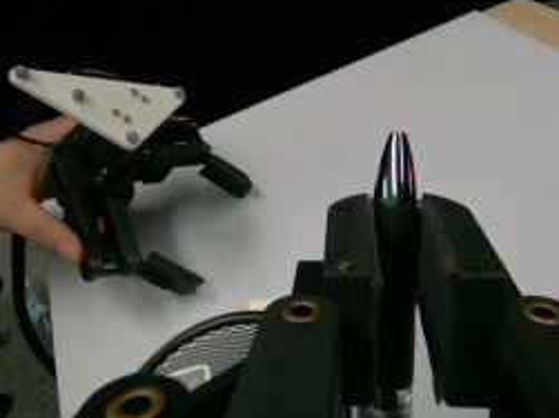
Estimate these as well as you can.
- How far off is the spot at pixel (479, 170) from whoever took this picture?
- 36.3 centimeters
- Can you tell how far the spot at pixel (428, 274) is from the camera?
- 8.4 centimeters
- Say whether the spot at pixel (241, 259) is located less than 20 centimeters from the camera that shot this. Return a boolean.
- False
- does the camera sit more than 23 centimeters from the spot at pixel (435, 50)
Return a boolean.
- True
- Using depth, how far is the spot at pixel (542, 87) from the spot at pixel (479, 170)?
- 12.9 centimeters
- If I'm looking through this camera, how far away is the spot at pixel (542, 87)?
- 41.6 centimeters
